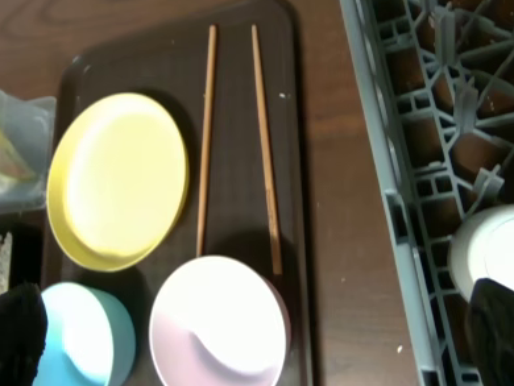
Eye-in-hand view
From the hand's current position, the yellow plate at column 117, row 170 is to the left.
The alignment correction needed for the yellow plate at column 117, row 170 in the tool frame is 14.1 centimeters left and 12.7 centimeters down.
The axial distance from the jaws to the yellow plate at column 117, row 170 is 34.0 centimeters.
